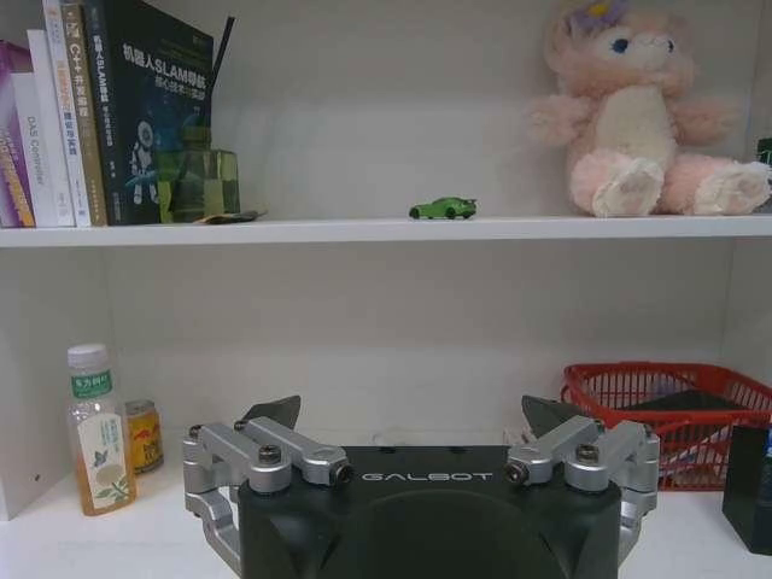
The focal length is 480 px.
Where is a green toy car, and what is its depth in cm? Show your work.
Position in the image: (449, 208)
Edges: (410, 209), (475, 209)
Size in the image = 475 − 410 = 65 px
True size ≈ 7.8 cm
Distance from the camera = focal length × true size / size in the image = 480 × 7.8 / 65 = 57.6 cm
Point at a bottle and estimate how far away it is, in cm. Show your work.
Position in the image: (98, 427)
Edges: (83, 345), (111, 510)
Size in the image = √((111 − 83)² + (510 − 345)²) = 167 px
True size ≈ 20.6 cm
Distance from the camera = focal length × true size / size in the image = 480 × 20.6 / 167 = 59.2 cm
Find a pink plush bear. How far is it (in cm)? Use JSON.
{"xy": [623, 63], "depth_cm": 55.5}
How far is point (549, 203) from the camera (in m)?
0.691
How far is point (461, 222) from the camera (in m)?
0.470
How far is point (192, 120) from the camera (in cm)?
64.9
